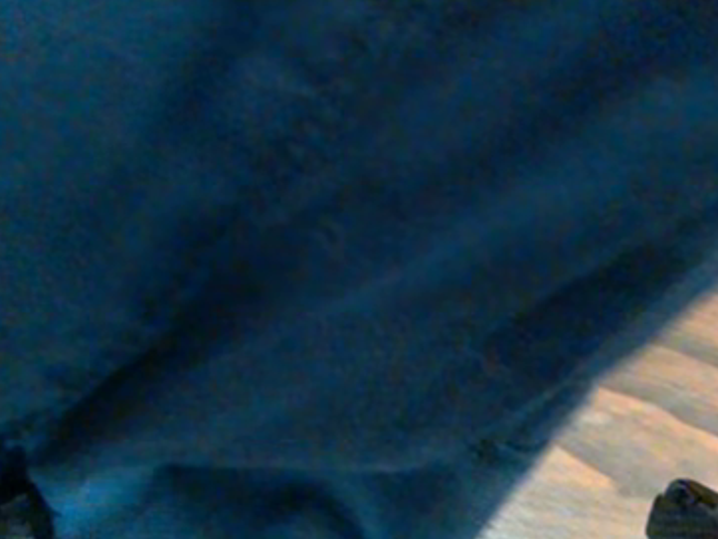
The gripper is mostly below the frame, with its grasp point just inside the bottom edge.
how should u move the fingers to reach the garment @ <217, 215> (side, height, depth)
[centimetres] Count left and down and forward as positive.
2.3, -3.3, 3.8
